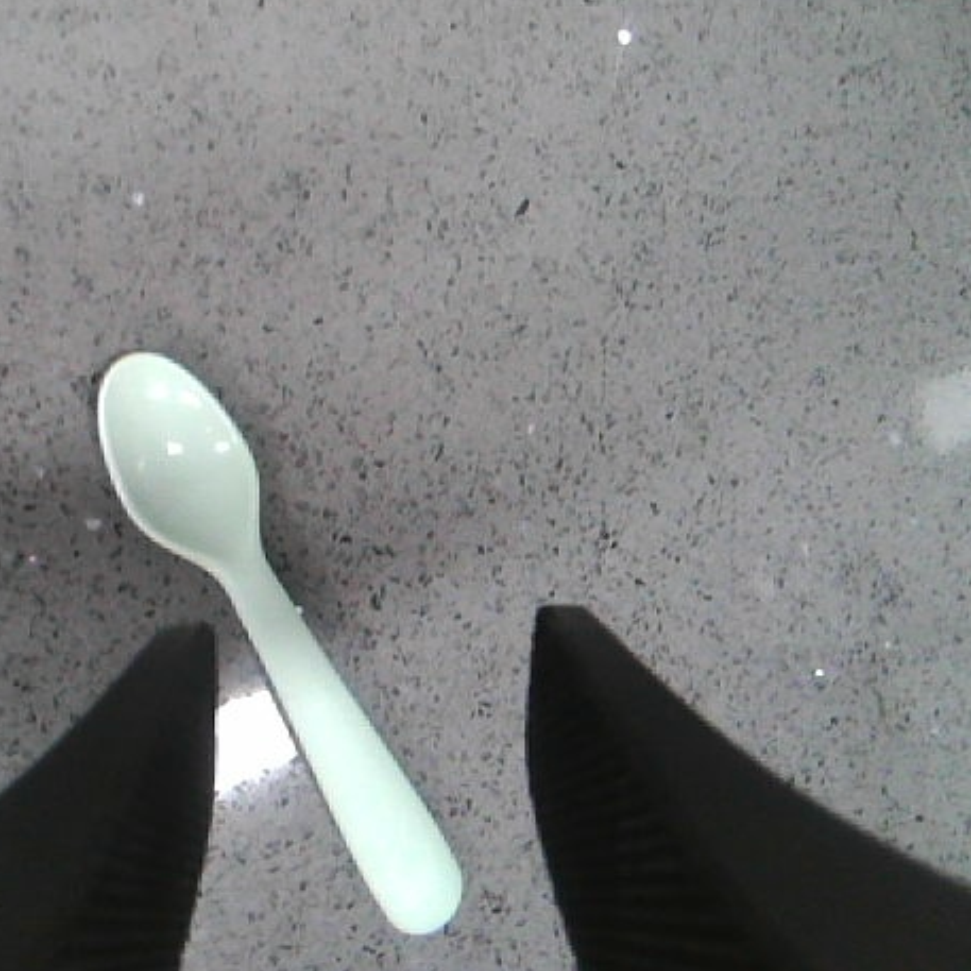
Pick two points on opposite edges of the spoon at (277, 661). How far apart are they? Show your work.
Physical size: about 16.1 cm
Opposite edges: (125, 356), (414, 933)
Size in pixels = sqrt((414 - 125)^2 + (933 - 356)^2) = 645 px
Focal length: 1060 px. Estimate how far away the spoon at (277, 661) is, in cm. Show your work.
Depth = focal length * physical size / size in pixels = 1060 * 16.1 / 645 = 26.5 cm
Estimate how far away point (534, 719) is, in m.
0.12
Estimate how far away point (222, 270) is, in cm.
27.9
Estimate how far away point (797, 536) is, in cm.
31.6
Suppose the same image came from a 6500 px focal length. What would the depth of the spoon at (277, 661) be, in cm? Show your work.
Depth = focal length * physical size / size in pixels = 6500 * 16.1 / 645 = 162.2 cm
